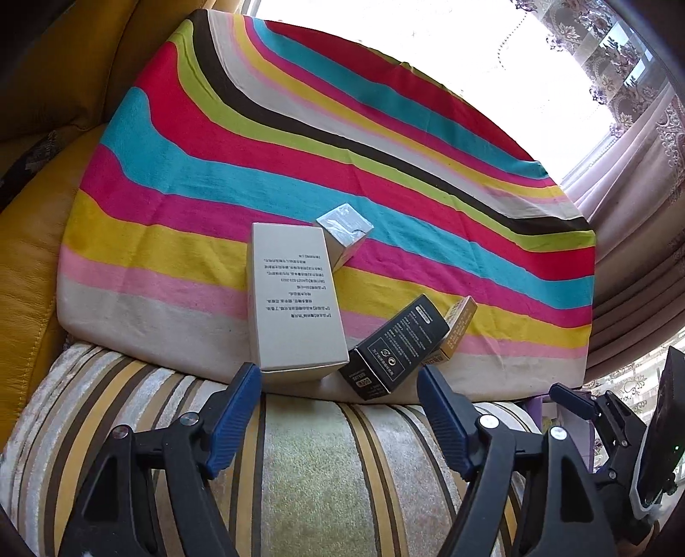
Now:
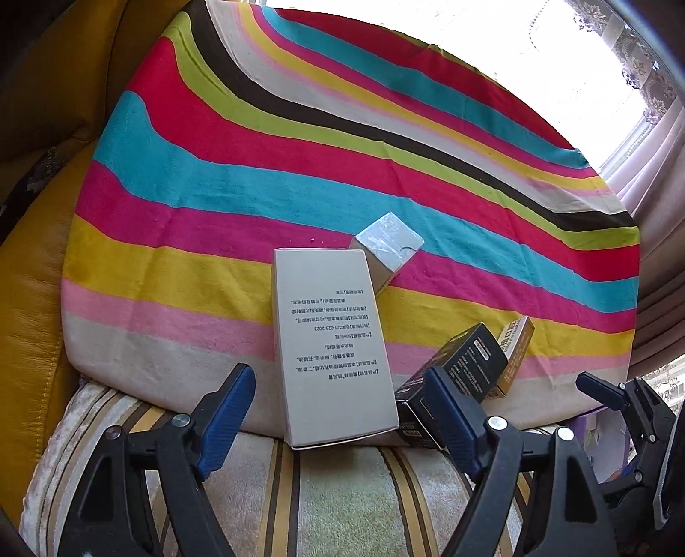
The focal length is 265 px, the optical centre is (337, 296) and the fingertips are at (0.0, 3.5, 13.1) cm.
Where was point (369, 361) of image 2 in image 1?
[323, 307]
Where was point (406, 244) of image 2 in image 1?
[358, 227]
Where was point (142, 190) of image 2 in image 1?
[138, 177]
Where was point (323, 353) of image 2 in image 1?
[287, 298]
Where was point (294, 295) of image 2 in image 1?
[266, 255]
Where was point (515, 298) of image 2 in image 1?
[462, 286]
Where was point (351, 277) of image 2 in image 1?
[311, 246]
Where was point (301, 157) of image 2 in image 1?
[274, 159]
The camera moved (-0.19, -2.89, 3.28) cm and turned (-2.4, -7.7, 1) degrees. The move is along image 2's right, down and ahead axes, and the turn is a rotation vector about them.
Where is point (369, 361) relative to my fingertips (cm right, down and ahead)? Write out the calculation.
Match in image 1: (323, 307)
Lens distortion: small
With the camera's turn undone = (323, 307) rotated by (2.4, 7.7, -1) degrees = (359, 296)
Disparity in y = 296 − 361 = -65 px
Pixels from centre = 296 − 296 = 0 px
Depth = (focal length × move down − pixels from centre × move ahead) / disparity = (265 × (-2.89) − 0 × 3.28) / (-65) = (-765.85 − 0) / (-65) = -765.85 / (-65) = 11.8 cm
Right of the camera = (x − centre x) × depth / focal length = (369 − 337) × 11.8 / 265 = 1.4 cm
Down from the camera = (y − centre y) × depth / focal length = (361 − 296) × 11.8 / 265 = 2.9 cm
From the fingertips = (right, down, depth) − fingertips = (1.4, 2.9, 11.8) − (0.0, 3.5, 13.1) = (1.4, -0.6, -1.3) cm
Would the fingertips close on that exact spot? yes
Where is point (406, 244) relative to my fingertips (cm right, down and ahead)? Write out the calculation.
Match in image 1: (358, 227)
Lens distortion: small
With the camera's turn undone = (358, 227) rotated by (2.4, 7.7, -1) degrees = (394, 213)
Disparity in y = 213 − 244 = -31 px
Pixels from centre = 213 − 296 = -83 px
Depth = (focal length × move down − pixels from centre × move ahead) / disparity = (265 × (-2.89) − (-83) × 3.28) / (-31) = (-765.85 − (-272.24)) / (-31) = -493.61 / (-31) = 15.9 cm
Right of the camera ≈ 4.3 cm
Down from the camera ≈ -3.2 cm
From the fingertips = (right, down, depth) − fingertips = (4.3, -3.2, 15.9) − (0.0, 3.5, 13.1) = (4.3, -6.7, 2.8) cm
Would the fingertips close on that exact spot? no
